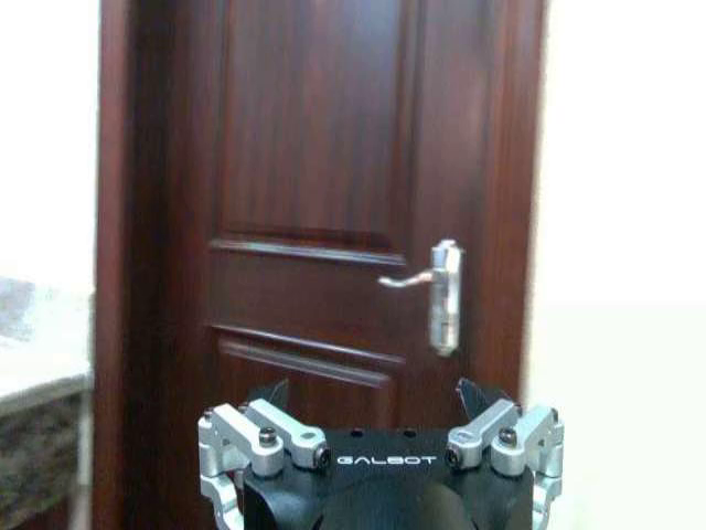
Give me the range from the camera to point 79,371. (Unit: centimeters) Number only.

73.5

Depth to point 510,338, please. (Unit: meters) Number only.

0.470

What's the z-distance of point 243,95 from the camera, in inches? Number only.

29.5

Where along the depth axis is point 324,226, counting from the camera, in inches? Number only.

27.1

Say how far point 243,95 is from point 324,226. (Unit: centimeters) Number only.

28.2

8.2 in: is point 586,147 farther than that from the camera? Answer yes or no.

Yes

